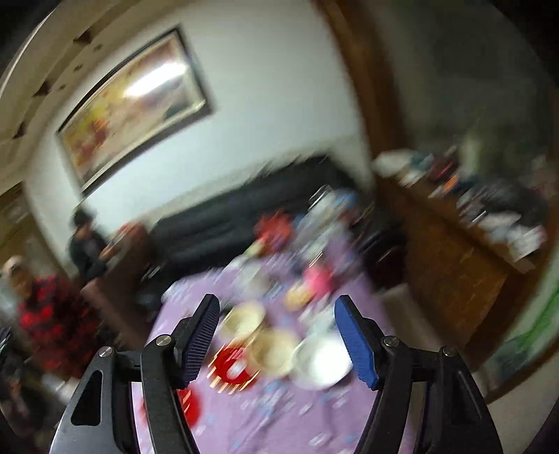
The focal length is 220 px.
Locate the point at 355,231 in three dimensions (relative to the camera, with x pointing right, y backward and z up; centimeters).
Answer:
(49.5, -127.9, 6.0)

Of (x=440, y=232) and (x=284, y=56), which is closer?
(x=440, y=232)

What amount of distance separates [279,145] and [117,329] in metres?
2.146

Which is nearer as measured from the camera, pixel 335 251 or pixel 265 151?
pixel 335 251

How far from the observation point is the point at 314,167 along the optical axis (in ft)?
5.257

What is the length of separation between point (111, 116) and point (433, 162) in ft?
8.548

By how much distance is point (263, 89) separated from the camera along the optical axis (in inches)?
56.07

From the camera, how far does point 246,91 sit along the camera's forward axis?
4.676 feet

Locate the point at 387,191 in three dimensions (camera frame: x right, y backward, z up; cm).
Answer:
(76.5, -129.8, 33.8)

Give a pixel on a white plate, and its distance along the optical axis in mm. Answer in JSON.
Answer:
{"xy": [323, 361], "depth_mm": 491}

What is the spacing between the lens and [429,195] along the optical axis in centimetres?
80.7

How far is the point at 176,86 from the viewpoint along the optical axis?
4.339 ft

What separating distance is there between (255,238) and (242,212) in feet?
0.756

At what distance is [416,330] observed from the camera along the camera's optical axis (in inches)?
39.97

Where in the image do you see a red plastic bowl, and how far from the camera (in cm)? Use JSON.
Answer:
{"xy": [232, 366], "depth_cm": 58.0}

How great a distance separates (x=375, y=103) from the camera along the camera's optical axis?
42.12 inches

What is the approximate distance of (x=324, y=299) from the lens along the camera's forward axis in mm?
679

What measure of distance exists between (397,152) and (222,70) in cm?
150.2

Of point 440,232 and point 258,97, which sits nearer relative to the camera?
point 440,232
